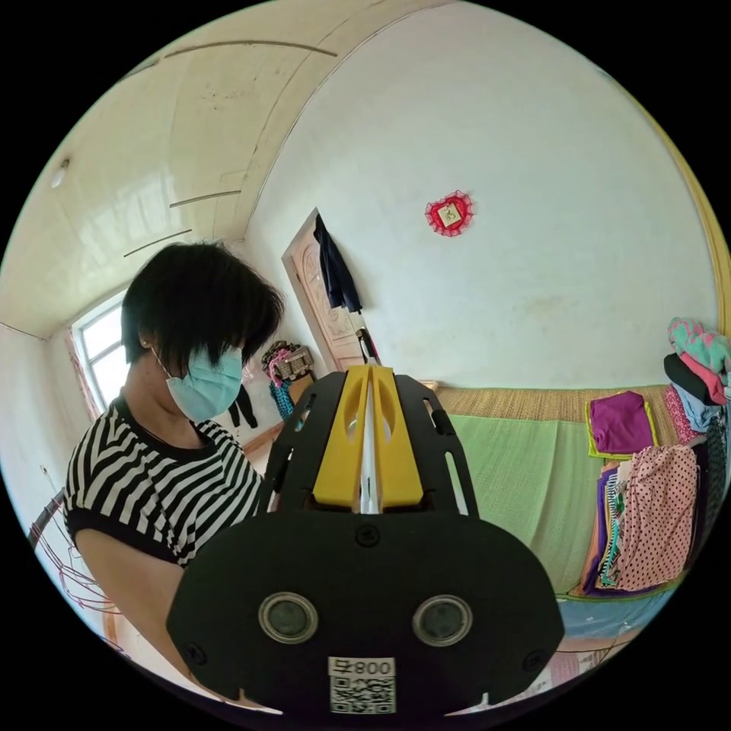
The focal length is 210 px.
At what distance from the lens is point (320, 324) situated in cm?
331.2

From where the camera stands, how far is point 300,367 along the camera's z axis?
10.982 feet

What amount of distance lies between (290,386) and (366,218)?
8.157 ft

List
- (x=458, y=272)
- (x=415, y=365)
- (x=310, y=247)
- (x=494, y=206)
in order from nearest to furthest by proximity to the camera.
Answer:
1. (x=494, y=206)
2. (x=458, y=272)
3. (x=415, y=365)
4. (x=310, y=247)

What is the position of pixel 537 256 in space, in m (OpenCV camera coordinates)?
(1.112, -0.765, 1.017)

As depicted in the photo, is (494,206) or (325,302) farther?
(325,302)

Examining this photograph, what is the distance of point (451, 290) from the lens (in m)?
1.595

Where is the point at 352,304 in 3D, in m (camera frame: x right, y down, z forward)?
(-0.179, -0.764, 2.336)

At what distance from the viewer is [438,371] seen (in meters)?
2.013

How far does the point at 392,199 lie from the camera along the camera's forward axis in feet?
5.104

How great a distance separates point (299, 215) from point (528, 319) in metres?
3.147

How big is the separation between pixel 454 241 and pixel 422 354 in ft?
3.558

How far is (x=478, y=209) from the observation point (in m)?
1.144

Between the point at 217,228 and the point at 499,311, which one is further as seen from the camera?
the point at 217,228

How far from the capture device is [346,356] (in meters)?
3.036

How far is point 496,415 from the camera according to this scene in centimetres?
136.0

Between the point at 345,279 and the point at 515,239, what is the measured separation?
1.770 metres

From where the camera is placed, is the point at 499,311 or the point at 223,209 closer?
the point at 499,311

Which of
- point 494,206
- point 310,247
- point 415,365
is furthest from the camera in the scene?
point 310,247

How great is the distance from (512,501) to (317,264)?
3368mm

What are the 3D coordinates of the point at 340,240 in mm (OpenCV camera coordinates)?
(-328, -1543, 2207)

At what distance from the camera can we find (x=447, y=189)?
120.6 cm

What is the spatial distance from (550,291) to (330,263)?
2.231 metres
